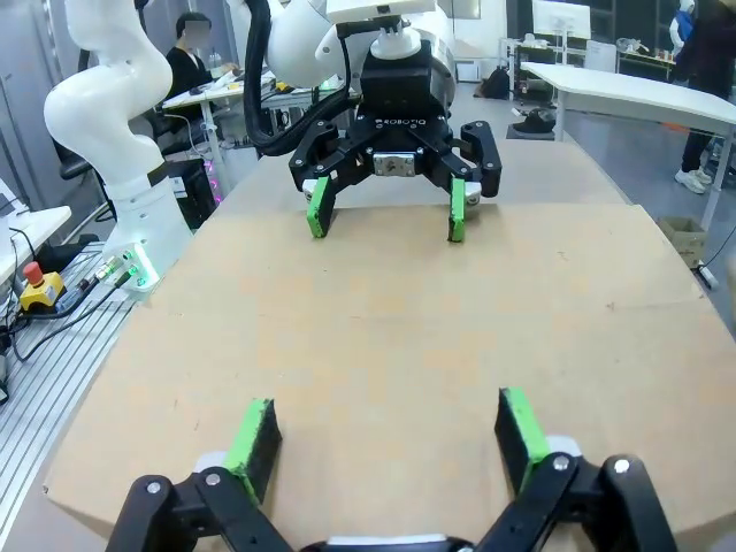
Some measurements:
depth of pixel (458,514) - 11.4 cm
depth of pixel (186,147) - 236.3 cm
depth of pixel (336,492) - 12.3 cm
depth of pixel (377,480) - 12.6 cm
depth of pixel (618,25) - 493.3 cm
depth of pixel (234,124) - 217.2 cm
